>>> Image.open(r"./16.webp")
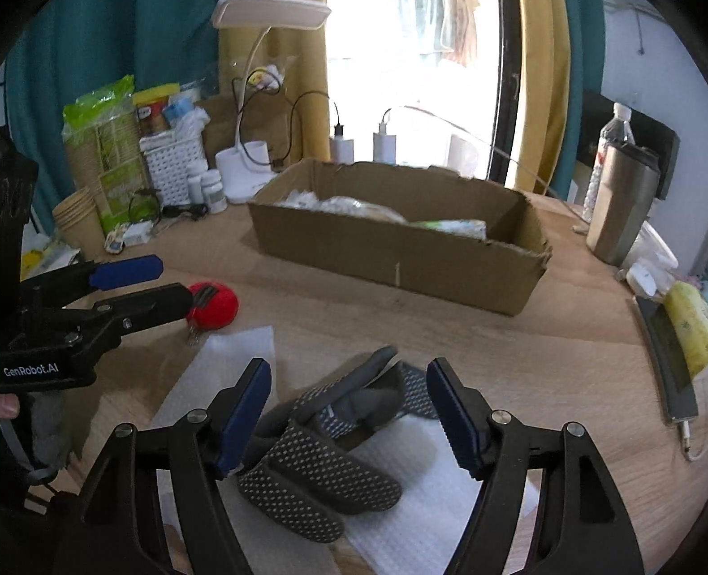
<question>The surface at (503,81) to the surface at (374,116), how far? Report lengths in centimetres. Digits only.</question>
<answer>107.6</answer>
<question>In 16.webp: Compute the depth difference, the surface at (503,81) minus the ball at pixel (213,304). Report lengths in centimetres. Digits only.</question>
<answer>59.0</answer>
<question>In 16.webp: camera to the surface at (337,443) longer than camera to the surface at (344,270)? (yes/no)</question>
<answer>No.</answer>
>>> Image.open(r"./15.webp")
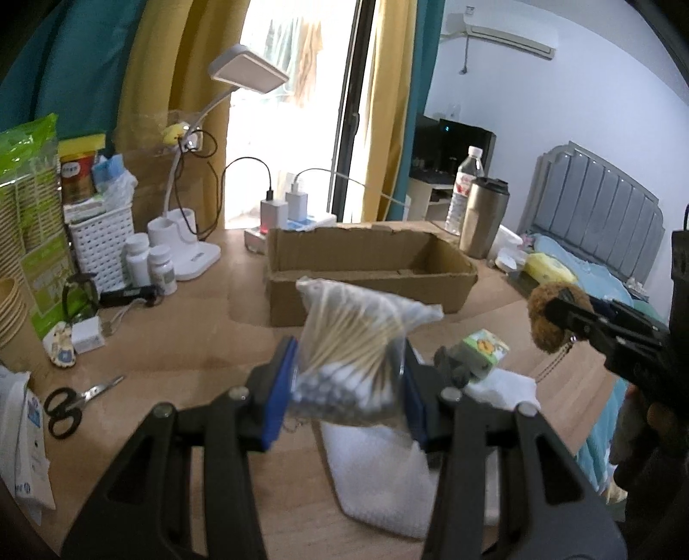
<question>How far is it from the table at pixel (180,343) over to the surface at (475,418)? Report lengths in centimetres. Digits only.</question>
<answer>27.5</answer>
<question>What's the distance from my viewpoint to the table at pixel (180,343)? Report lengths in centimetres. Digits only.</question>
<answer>23.7</answer>
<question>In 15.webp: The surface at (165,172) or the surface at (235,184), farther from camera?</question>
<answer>surface at (235,184)</answer>
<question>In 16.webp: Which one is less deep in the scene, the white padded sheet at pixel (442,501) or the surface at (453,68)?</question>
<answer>white padded sheet at pixel (442,501)</answer>
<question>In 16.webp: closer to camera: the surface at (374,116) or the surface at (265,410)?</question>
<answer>surface at (265,410)</answer>
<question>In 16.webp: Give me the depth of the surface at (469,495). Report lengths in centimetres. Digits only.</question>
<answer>10.6</answer>
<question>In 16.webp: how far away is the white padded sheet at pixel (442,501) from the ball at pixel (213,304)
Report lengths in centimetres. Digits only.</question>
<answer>20.2</answer>
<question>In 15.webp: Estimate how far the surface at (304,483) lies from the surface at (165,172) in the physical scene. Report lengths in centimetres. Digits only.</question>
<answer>43.2</answer>
